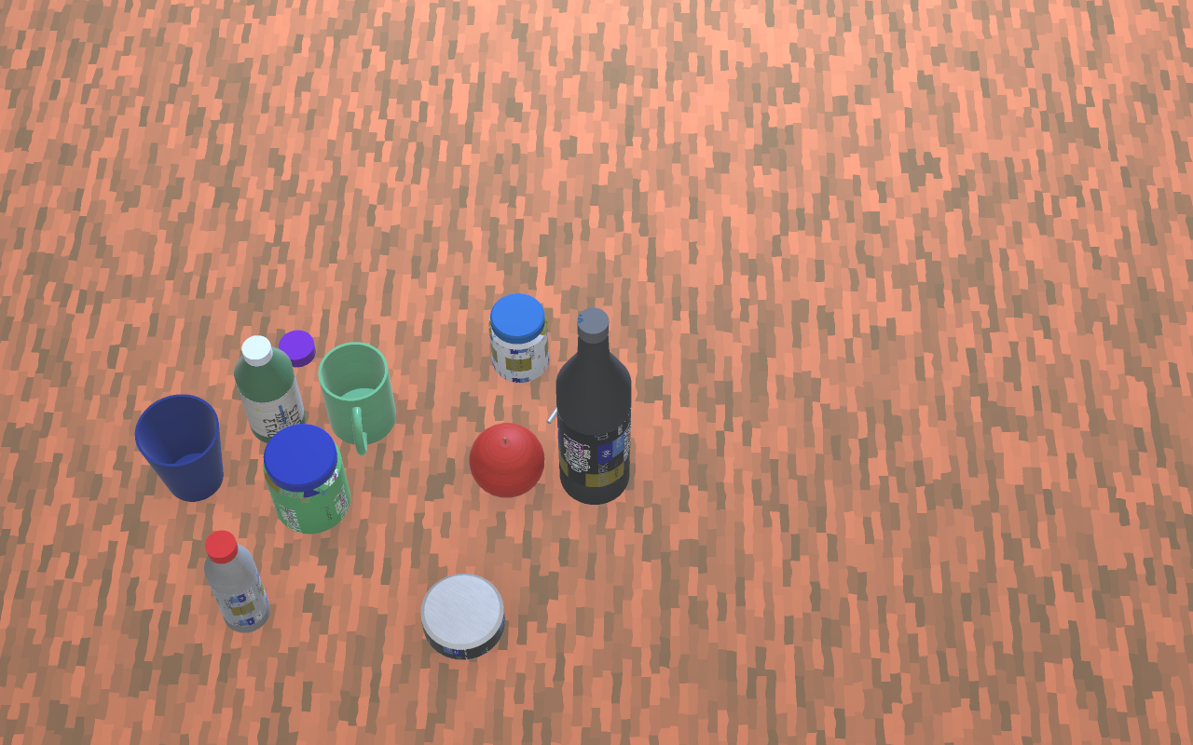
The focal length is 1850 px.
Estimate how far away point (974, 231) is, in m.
2.177
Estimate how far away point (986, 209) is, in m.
2.194
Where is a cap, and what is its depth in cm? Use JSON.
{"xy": [298, 347], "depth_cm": 207.5}
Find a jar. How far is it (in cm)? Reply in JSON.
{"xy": [518, 338], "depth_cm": 199.0}
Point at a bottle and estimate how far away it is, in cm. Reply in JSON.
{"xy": [267, 388], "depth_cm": 193.8}
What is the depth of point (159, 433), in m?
1.966
